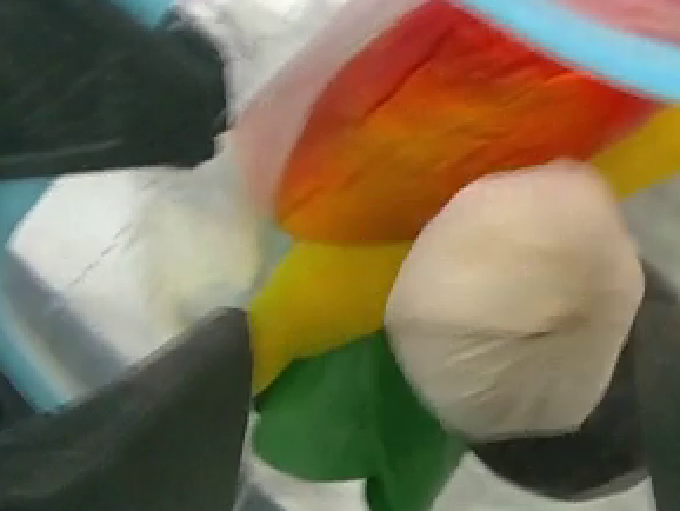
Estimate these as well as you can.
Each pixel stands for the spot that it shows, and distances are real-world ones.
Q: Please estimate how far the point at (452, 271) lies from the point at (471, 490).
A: 20.9 cm
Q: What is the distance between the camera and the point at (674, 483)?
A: 11.8 cm
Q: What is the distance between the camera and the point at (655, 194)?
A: 32.2 cm
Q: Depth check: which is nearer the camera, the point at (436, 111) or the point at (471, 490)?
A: the point at (436, 111)
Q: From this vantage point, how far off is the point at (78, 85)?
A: 12.4 cm
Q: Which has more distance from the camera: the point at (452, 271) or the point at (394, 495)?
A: the point at (394, 495)
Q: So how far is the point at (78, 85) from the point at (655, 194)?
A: 24.7 cm
